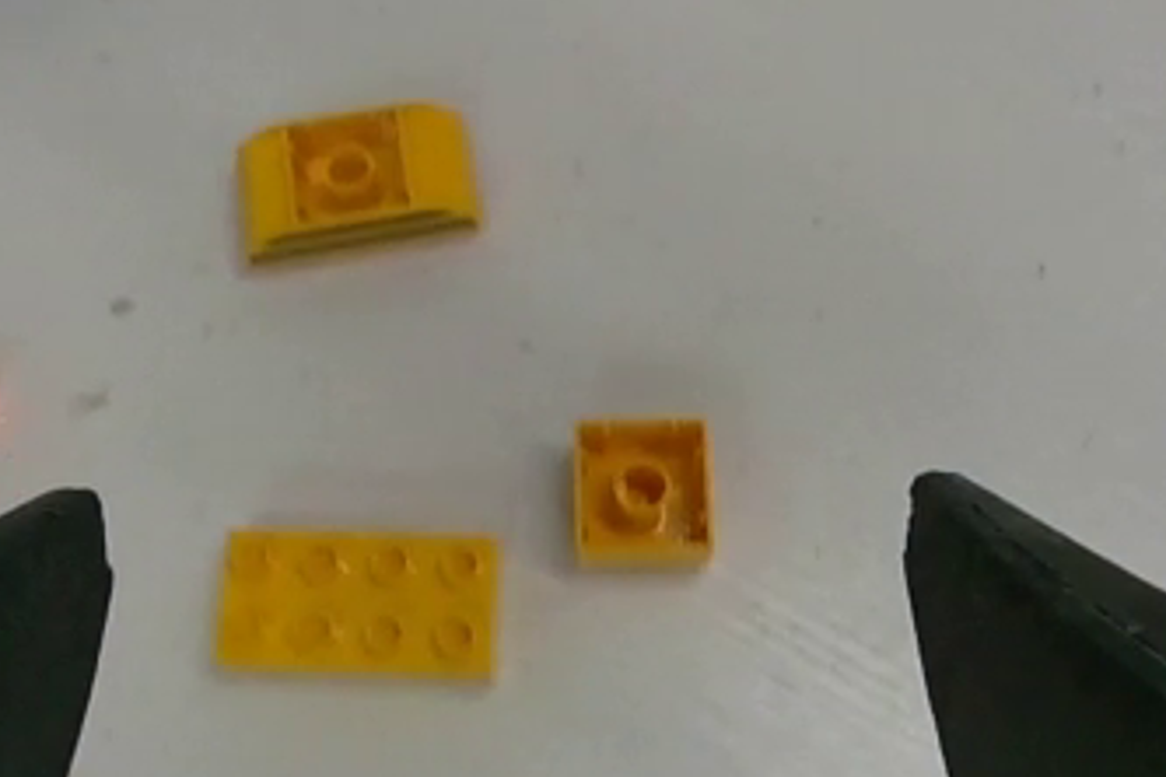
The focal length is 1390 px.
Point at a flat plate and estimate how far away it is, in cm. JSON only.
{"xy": [358, 603], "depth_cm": 31.6}
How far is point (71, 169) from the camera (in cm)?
38.0
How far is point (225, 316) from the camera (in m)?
0.363
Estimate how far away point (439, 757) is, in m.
0.320
